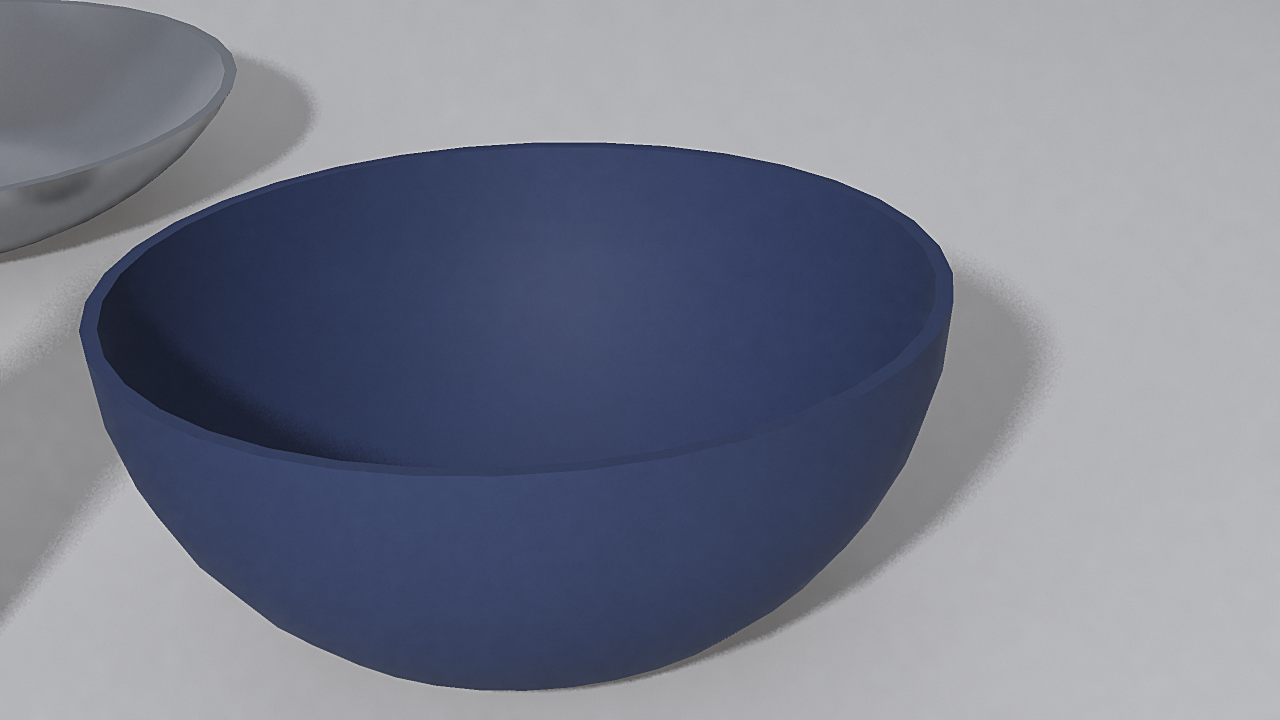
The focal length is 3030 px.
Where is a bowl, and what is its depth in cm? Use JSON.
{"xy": [515, 369], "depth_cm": 59.3}
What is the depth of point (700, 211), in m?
0.59
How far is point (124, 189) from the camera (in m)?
0.70
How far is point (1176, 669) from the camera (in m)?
0.52
